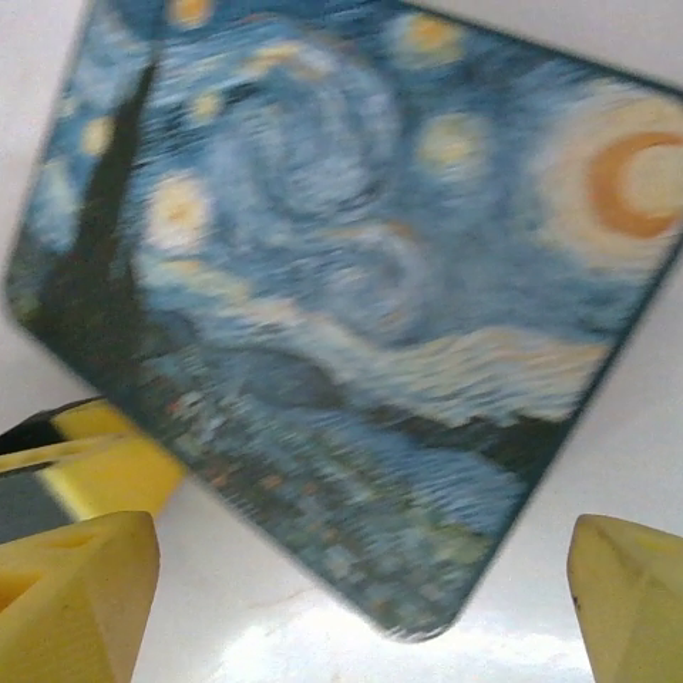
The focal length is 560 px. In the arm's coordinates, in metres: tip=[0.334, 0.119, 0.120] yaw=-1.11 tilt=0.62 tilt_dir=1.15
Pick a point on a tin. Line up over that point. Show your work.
Tin: at (359, 313)
Where the gripper would land: (423, 494)
Offset right in the picture ≈ -0.016 m
Offset up in the picture ≈ 0.040 m
Picture right, in the arm's axes = (cos(yaw), sin(yaw)) = (cos(-1.11), sin(-1.11)) = (0.445, -0.896)
Picture up, in the arm's axes = (-sin(yaw), cos(yaw)) = (0.896, 0.445)
Move = offset right × picture right + offset up × picture up = -0.016 × (0.445, -0.896) + 0.040 × (0.896, 0.445) = (0.029, 0.032) m
Goal = tip + move = (0.334, 0.119) + (0.029, 0.032) = (0.363, 0.151) m
Distance to move = √(0.029² + 0.032²) = 0.043 m
Already lined up (within 0.02 m)? 0.043 ≥ 0.02, so no
